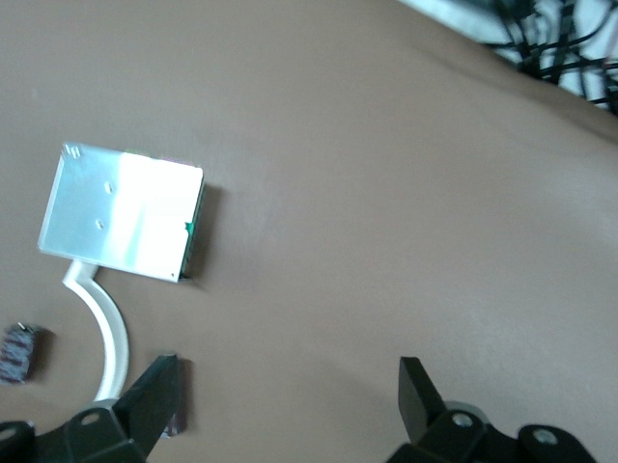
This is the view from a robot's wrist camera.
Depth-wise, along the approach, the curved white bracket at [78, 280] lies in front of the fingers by 17.5 cm.
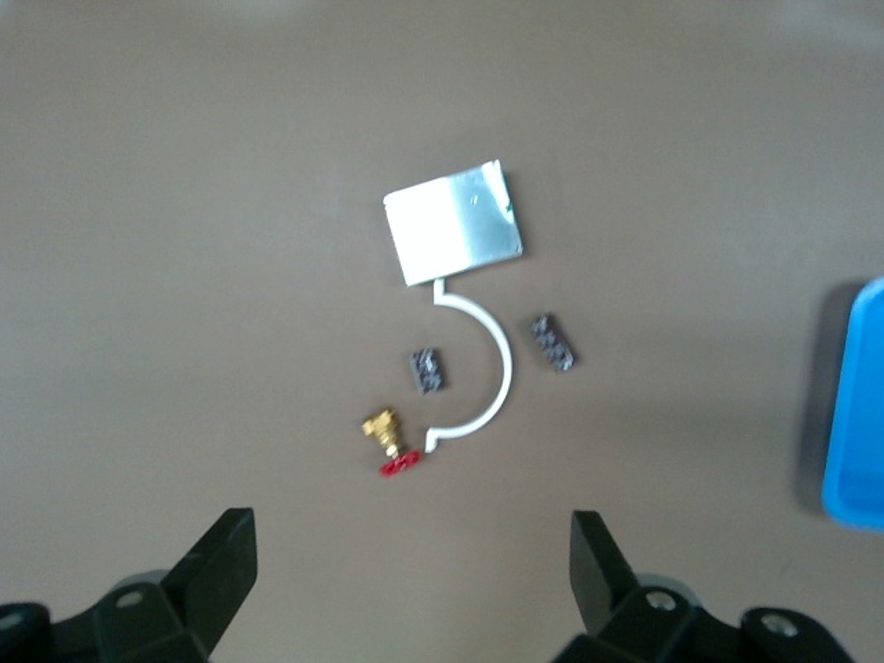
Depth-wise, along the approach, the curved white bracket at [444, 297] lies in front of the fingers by 44.1 cm.
